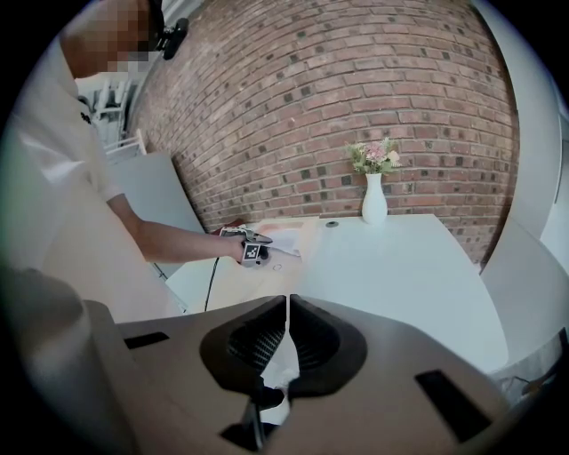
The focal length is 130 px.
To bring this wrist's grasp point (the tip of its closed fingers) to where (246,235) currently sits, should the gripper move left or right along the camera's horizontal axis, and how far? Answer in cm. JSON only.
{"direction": "left", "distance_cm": 12.6}

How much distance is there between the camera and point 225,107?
1.995 ft

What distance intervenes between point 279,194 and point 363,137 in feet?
1.72

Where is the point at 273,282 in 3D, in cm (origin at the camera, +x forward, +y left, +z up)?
(43.0, 4.2, -18.4)

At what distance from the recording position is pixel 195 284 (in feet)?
1.71

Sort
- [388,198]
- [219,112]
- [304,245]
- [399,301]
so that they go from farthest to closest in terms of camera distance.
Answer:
1. [219,112]
2. [388,198]
3. [304,245]
4. [399,301]

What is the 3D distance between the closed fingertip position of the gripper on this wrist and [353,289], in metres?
0.32

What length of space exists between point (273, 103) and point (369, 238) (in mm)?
769

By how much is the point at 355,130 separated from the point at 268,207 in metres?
0.64

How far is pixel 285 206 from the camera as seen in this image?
0.81 metres

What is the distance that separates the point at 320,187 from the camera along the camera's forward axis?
673 mm

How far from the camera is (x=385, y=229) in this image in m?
0.49

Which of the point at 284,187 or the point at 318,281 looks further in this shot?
the point at 284,187

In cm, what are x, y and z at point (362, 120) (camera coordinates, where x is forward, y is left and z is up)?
(43.9, -32.6, 45.9)

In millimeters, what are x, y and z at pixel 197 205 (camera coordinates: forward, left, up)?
(1182, 872, 215)

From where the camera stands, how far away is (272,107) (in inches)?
21.26

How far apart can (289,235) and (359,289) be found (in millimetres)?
412

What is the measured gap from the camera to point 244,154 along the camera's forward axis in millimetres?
731

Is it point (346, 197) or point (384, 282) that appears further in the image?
point (346, 197)

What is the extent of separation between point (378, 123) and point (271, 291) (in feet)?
2.56

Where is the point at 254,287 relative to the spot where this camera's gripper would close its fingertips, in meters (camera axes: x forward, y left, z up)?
(0.322, 0.100, -0.152)

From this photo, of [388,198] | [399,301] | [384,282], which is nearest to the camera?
[399,301]

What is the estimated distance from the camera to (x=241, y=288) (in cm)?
44.0

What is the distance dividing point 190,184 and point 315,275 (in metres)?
1.30

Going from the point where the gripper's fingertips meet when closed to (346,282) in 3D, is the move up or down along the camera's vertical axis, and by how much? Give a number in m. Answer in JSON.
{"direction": "down", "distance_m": 0.106}

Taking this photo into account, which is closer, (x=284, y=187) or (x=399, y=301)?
(x=399, y=301)

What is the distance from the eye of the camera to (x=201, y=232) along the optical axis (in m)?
1.20
